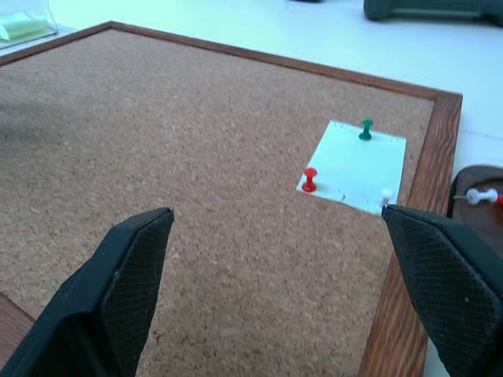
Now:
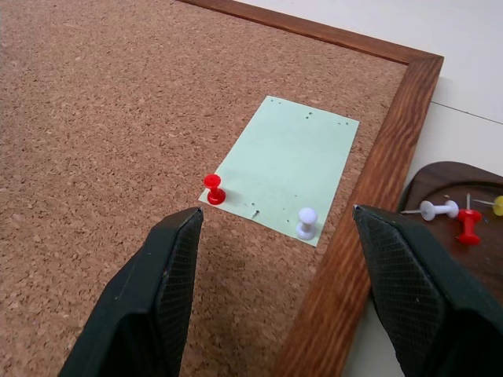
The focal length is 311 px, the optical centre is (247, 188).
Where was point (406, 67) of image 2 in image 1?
[434, 102]
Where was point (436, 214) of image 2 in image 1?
[480, 200]
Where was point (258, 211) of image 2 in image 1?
[344, 196]
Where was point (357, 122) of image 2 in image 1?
[404, 139]
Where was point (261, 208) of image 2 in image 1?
[346, 194]
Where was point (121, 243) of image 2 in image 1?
[245, 217]
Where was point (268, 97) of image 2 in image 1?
[331, 122]
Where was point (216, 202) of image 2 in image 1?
[310, 190]
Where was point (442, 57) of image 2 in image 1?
[460, 95]
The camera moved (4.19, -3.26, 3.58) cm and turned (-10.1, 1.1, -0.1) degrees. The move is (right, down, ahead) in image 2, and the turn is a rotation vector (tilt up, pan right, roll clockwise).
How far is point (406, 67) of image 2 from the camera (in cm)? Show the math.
In image 1: (434, 102)
Lens distortion: small
With the camera's turn undone = (434, 102) rotated by (10.1, -1.1, 0.1) degrees = (438, 41)
Disparity in x = 438 - 406 = 32 px
Pixels from centre = 438 - 247 = 191 px
Depth = (focal length × move right - pixels from centre × move ahead) / disparity = (311 × 4.19 - 191 × 3.58) / 32 = (1303.09 - 683.78) / 32 = 619.31 / 32 = 19.4 cm
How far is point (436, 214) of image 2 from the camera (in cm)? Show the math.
In image 1: (480, 200)
Lens distortion: small
With the camera's turn undone = (480, 200) rotated by (10.1, -1.1, 0.1) degrees = (473, 146)
Disparity in y = 146 - 214 = -68 px
Pixels from centre = 146 - 188 = -42 px
Depth = (focal length × move down - pixels from centre × move ahead) / disparity = (311 × (-3.26) - (-42) × 3.58) / (-68) = (-1013.86 - (-150.36)) / (-68) = -863.5 / (-68) = 12.7 cm
